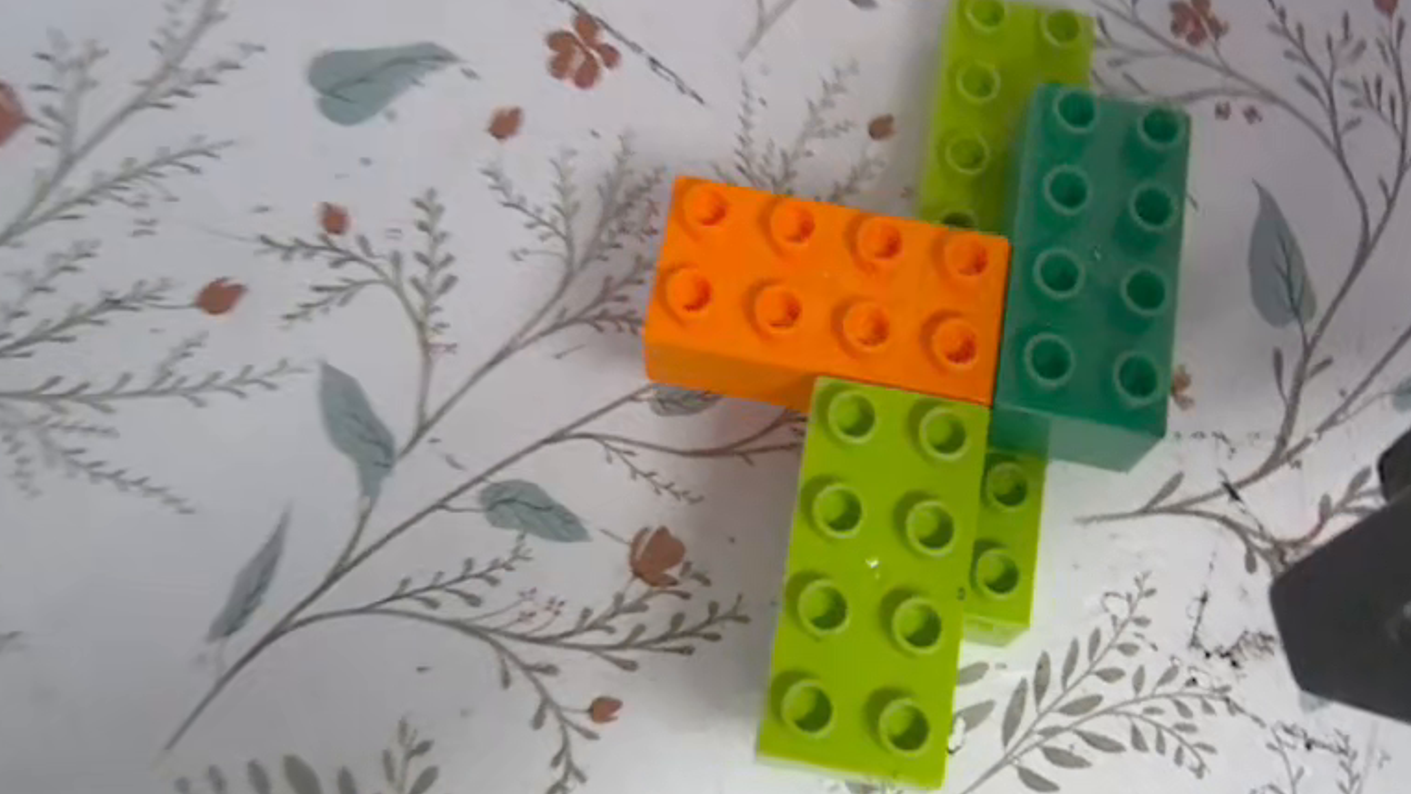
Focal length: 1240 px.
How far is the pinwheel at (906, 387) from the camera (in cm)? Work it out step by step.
True size ≈ 9.6 cm
Edge pixels: (651, 378), (1174, 398)
Apparent size = sqrt((1174 - 651)^2 + (398 - 378)^2) = 523 px
Distance from the camera = focal length * true size / apparent size = 1240 * 9.6 / 523 = 22.8 cm
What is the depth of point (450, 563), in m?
0.249
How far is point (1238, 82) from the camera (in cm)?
28.7
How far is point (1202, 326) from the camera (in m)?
0.270
